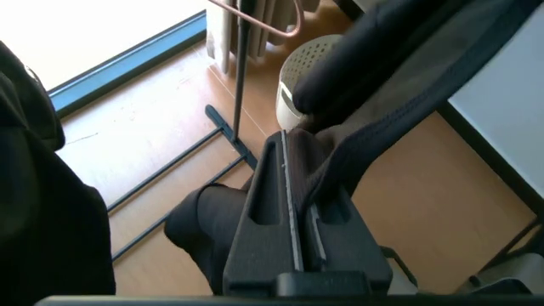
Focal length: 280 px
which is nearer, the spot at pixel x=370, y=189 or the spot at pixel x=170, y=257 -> The spot at pixel x=170, y=257 is closest.
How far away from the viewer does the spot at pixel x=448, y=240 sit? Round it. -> It's roughly 1.2 metres from the lens.
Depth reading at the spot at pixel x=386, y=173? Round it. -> Around 1.3 metres.
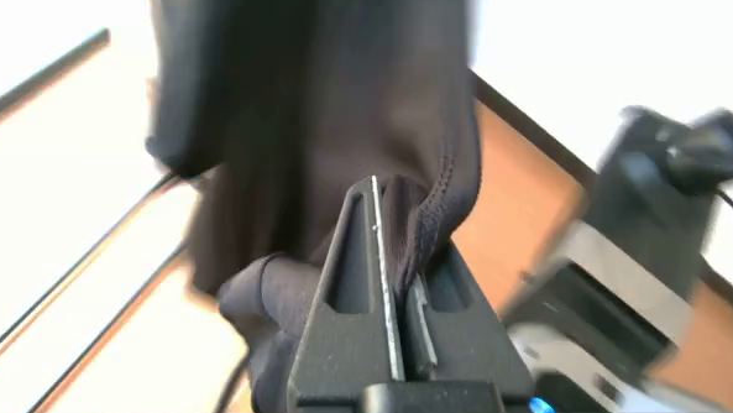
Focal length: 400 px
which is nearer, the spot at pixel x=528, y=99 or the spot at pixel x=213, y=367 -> The spot at pixel x=213, y=367 is closest.
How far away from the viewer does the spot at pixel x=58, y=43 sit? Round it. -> It's roughly 1.1 metres from the lens.
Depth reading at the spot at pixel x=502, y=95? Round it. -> Around 1.5 metres.
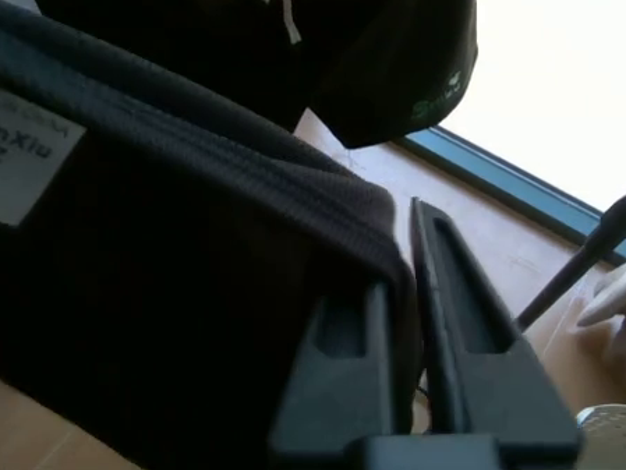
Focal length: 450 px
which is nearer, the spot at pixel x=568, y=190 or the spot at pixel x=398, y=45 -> The spot at pixel x=398, y=45 is closest.
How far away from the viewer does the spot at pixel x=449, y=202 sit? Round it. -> It's roughly 1.2 metres from the lens.
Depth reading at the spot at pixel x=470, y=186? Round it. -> Around 1.3 metres.
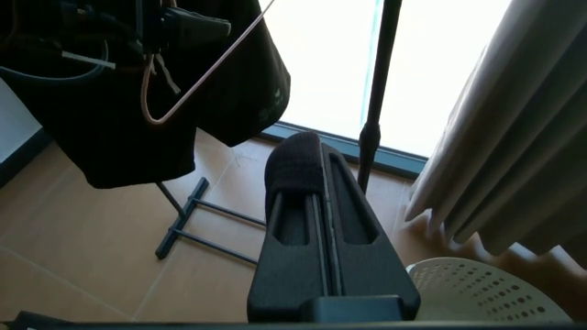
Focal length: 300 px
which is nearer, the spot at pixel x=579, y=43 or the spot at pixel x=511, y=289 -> The spot at pixel x=579, y=43 is closest.
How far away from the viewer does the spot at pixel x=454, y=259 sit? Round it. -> It's roughly 0.8 metres from the lens.
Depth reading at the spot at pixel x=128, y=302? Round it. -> Around 1.1 metres.
